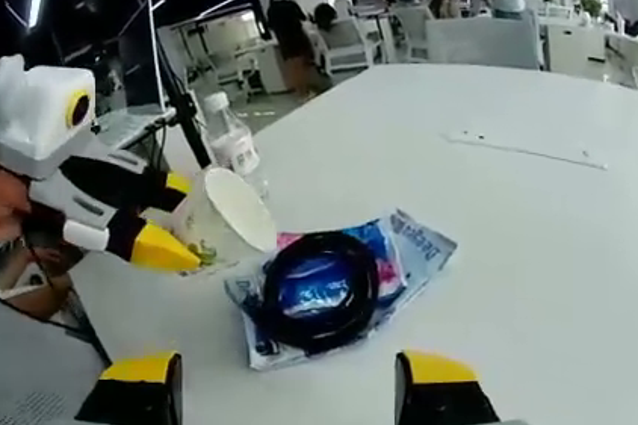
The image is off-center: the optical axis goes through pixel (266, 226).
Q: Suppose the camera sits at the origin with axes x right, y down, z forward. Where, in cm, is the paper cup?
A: -3.5, 0.5, 19.8
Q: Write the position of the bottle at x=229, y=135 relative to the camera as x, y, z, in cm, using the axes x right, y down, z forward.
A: -6.7, -10.4, 41.0
